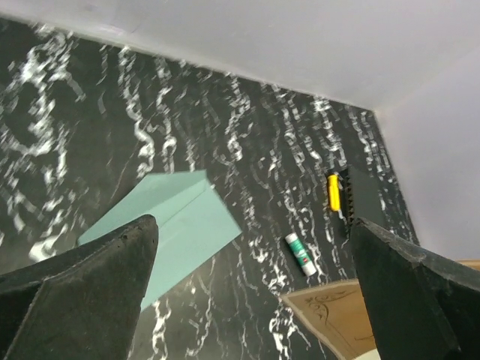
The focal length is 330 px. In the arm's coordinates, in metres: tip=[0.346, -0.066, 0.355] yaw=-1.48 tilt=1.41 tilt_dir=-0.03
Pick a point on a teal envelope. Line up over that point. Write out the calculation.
Teal envelope: at (176, 196)
Where the gripper would land: (97, 304)
Gap right in the picture ~ 0.079 m
Gap up in the picture ~ 0.164 m
Picture right, in the arm's axes = (cos(yaw), sin(yaw)) = (cos(-1.48), sin(-1.48)) = (0.091, -0.996)
Picture up, in the arm's axes = (-sin(yaw), cos(yaw)) = (0.996, 0.091)
Move = gap right * picture right + gap up * picture up = 0.079 * (0.091, -0.996) + 0.164 * (0.996, 0.091) = (0.171, -0.064) m
Target = tip + move = (0.346, -0.066) + (0.171, -0.064) = (0.517, -0.130) m
Length of the move = sqrt(0.171**2 + (-0.064)**2) = 0.183 m
Lined up before moving (within 0.02 m)? 0.183 >= 0.02, so no
